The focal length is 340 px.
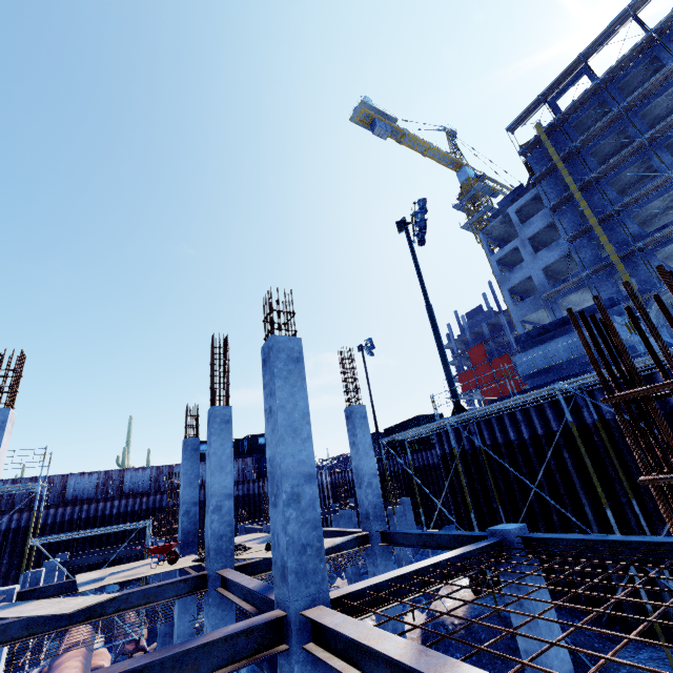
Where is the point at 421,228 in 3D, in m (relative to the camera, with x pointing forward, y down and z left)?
(19.80, -6.34, -4.98)

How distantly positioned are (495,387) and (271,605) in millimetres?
64011

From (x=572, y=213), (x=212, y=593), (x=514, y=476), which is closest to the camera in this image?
(x=212, y=593)

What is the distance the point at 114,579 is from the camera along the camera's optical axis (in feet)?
29.0

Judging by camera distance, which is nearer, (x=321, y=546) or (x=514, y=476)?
(x=321, y=546)

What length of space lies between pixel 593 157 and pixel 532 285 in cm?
1349

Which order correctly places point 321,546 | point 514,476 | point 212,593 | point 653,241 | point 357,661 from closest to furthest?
point 357,661 → point 321,546 → point 212,593 → point 514,476 → point 653,241

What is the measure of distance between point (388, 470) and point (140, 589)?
77.4 ft

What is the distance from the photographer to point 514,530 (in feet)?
23.4

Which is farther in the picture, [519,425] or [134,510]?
[134,510]

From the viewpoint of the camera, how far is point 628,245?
28922 mm

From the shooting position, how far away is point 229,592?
764 cm

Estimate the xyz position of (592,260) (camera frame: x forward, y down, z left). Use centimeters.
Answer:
(3111, -705, -2367)

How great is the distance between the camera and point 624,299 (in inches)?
1134

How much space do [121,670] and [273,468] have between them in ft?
8.79

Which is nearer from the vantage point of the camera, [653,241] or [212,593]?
[212,593]

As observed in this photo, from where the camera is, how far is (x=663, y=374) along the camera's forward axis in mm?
1952

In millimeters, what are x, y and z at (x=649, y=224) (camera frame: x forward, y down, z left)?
(31422, -10458, -29213)

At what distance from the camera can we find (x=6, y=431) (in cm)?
762

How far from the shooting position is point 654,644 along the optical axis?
284cm

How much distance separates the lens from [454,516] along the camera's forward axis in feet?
44.0

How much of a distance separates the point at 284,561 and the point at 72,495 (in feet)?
107

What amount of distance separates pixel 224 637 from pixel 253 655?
54cm
